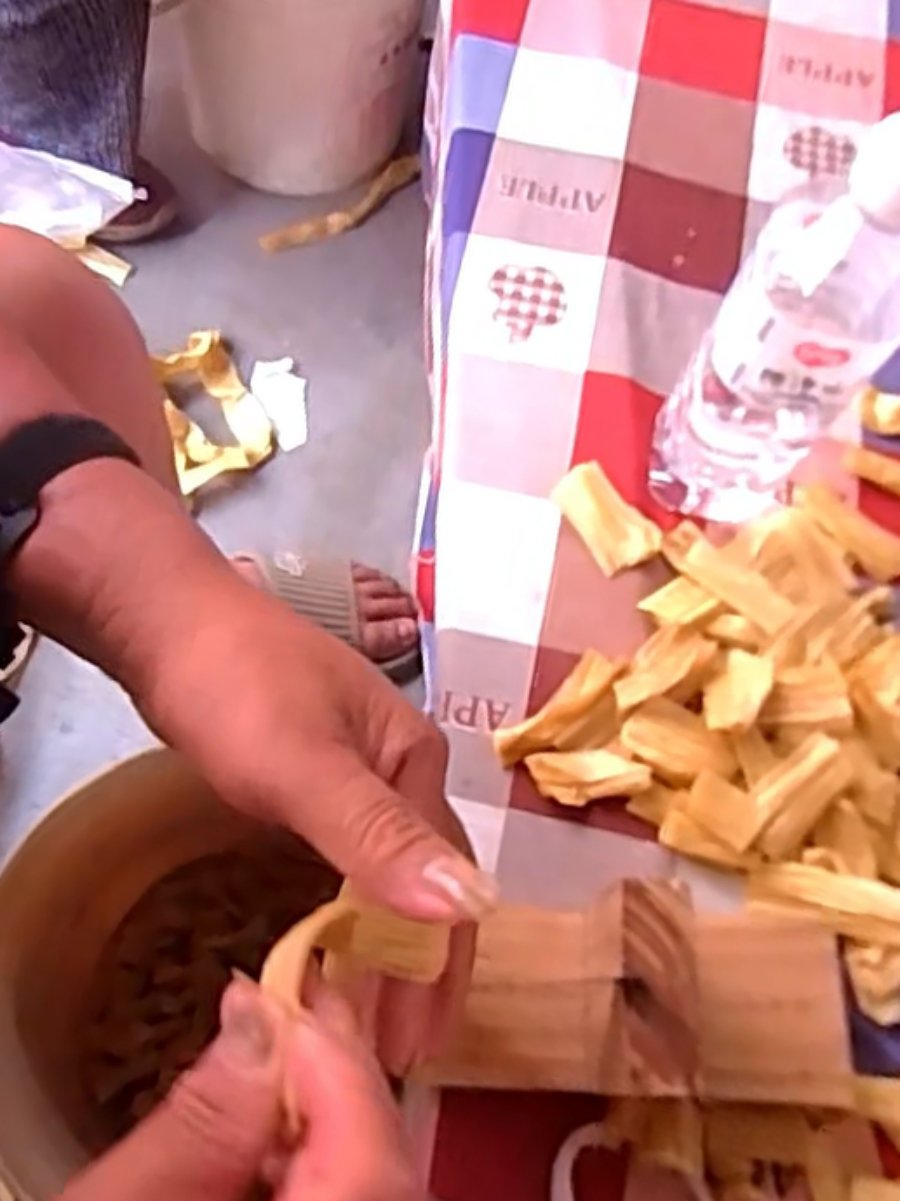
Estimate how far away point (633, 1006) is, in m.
0.36
